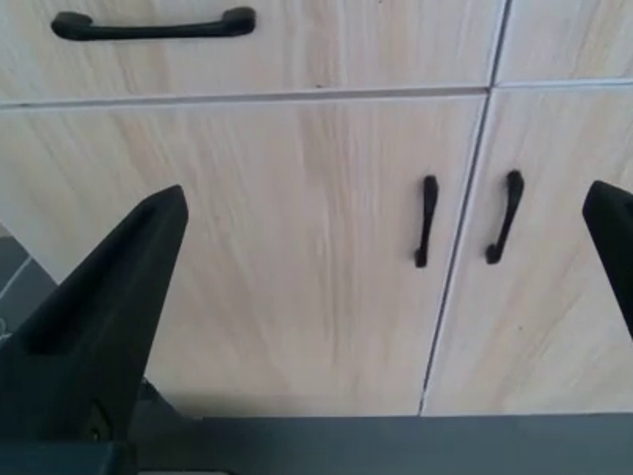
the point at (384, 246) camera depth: 55.3 cm.
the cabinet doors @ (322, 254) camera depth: 56.3 cm.
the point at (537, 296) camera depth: 65.9 cm.
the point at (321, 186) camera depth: 46.7 cm.
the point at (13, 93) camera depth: 37.9 cm.
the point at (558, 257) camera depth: 58.6 cm.
